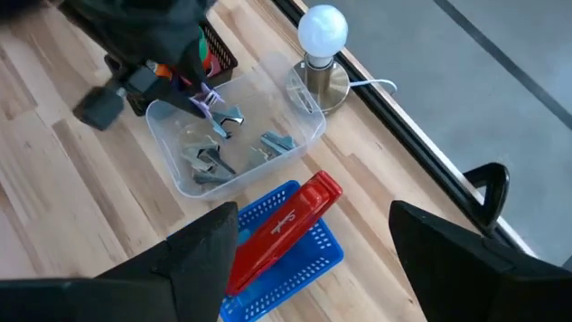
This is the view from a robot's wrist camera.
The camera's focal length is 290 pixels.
**Question:** Can you tell me whether the long glossy red stapler at pixel [281, 229] or the blue perforated plastic basket at pixel [307, 261] is closer to the camera?
a) the blue perforated plastic basket
b) the long glossy red stapler
**Answer:** b

**Question:** How much distance separates the camera from the round white lamp at pixel [323, 32]?
a) 79 cm
b) 33 cm
c) 22 cm
d) 51 cm
**Answer:** b

**Question:** Taking 20 cm as the threshold, is the point at [142, 211] beyond it from the camera?
a) Yes
b) No
**Answer:** a

